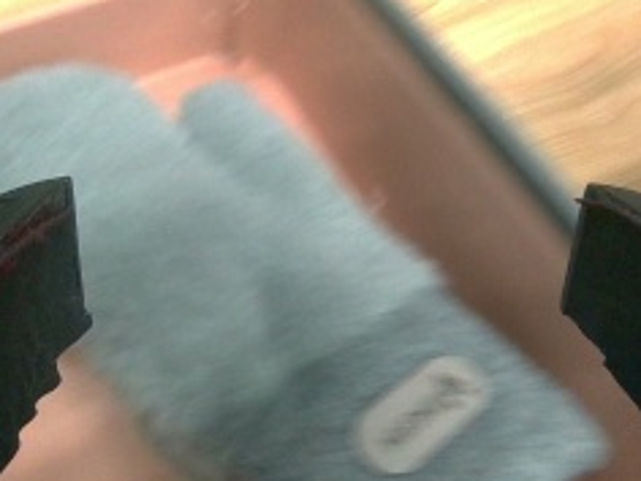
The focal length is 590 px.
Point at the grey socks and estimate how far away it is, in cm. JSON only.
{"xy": [234, 313], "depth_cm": 15.7}
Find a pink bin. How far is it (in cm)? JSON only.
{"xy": [262, 17], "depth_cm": 25.2}
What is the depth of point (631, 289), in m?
0.080
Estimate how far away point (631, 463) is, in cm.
16.0
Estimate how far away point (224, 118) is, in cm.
20.3
